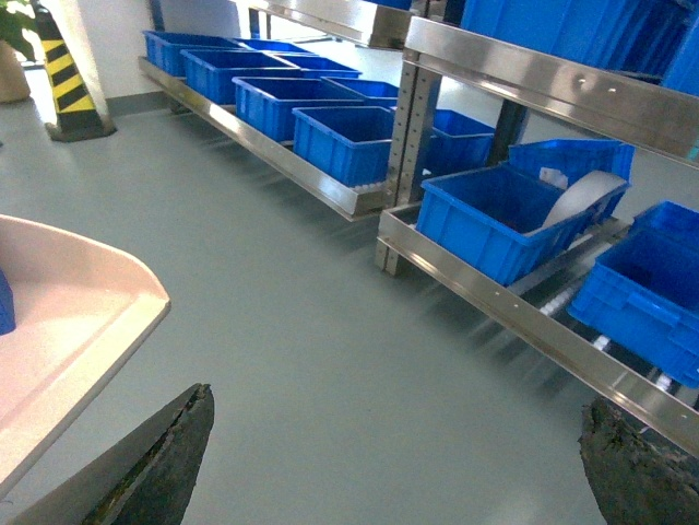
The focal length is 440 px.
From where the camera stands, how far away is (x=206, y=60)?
229.5 cm

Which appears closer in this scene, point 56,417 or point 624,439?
point 624,439

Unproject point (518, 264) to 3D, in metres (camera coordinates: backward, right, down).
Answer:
(-1.159, 0.425, -0.023)

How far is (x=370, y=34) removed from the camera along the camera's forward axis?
1.190 metres

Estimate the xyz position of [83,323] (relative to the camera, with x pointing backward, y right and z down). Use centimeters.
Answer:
(-27.8, -17.7, 3.2)

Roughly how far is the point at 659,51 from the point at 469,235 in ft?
2.058

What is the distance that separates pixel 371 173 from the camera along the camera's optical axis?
161.5cm

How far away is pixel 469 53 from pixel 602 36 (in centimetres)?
28.1

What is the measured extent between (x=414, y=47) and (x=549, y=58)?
37.8cm

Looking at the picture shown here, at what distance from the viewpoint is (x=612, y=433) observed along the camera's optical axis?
0.292ft

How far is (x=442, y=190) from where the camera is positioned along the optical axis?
123.9cm

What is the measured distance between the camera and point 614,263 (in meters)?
1.244

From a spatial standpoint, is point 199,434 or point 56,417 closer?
point 199,434

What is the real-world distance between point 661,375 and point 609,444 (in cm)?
118.0

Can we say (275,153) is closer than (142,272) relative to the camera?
No

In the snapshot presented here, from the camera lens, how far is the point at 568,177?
4.881 ft

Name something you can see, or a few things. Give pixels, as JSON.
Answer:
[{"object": "black-and-yellow striped post", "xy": [63, 81]}]

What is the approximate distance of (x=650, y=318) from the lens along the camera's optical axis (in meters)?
1.002
